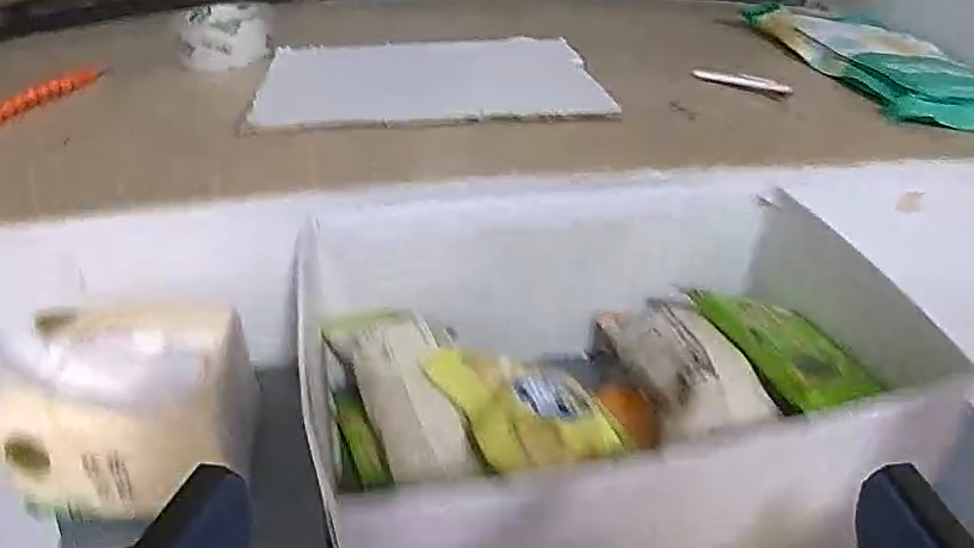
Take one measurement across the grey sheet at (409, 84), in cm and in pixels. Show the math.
Real size ≈ 27.4 cm
Opposite edges: (256, 91), (592, 77)
Size in the image = sqrt((592 - 256)^2 + (91 - 77)^2) = 336 px
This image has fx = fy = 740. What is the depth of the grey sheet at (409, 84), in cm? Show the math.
Distance = focal length * real size / size in the image = 740 * 27.4 / 336 = 60.3 cm
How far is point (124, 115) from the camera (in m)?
0.493
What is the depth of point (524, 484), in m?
0.233
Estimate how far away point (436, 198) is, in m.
0.408
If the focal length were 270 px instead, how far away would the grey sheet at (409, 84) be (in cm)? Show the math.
Distance = focal length * real size / size in the image = 270 * 27.4 / 336 = 22.0 cm
